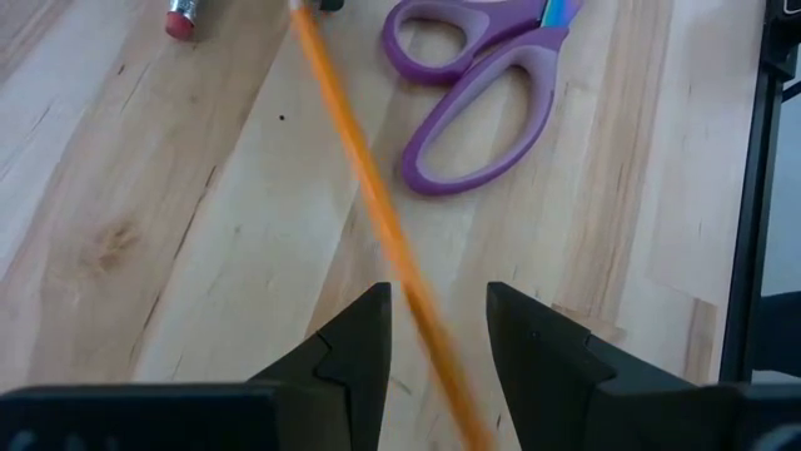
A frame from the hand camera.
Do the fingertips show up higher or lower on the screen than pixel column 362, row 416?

higher

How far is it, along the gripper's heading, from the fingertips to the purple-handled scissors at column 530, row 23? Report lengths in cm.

roughly 9.4 cm

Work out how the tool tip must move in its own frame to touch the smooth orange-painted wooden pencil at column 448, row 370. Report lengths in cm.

right by 0.6 cm, down by 4.4 cm, forward by 2.6 cm

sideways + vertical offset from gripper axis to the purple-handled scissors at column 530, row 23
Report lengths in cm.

right by 4.3 cm, up by 7.9 cm

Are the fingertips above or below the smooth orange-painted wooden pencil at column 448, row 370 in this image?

above

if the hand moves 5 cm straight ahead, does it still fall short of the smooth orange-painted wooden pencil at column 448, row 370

no

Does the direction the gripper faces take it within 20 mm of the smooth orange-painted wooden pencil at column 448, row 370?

no

